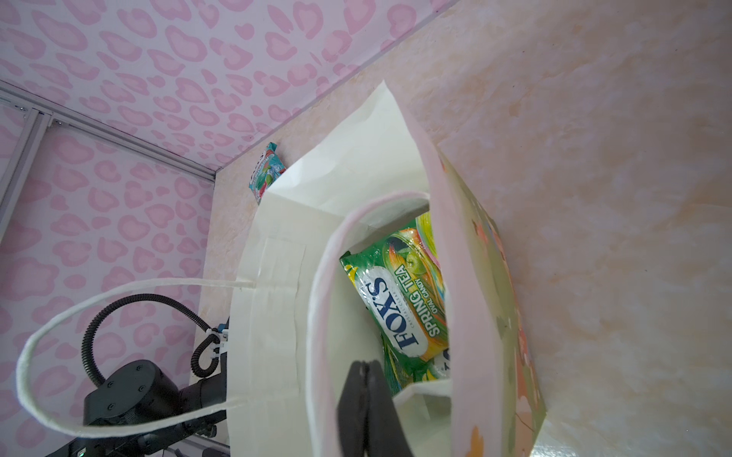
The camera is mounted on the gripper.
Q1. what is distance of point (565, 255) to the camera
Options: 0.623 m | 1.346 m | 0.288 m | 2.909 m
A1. 0.288 m

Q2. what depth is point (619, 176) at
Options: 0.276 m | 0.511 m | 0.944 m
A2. 0.276 m

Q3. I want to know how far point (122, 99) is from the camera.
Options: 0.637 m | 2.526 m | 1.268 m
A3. 0.637 m

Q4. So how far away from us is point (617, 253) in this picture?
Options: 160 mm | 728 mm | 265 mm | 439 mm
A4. 265 mm

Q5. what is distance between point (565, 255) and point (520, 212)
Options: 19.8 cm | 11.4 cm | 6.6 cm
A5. 6.6 cm

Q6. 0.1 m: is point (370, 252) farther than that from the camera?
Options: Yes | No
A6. Yes

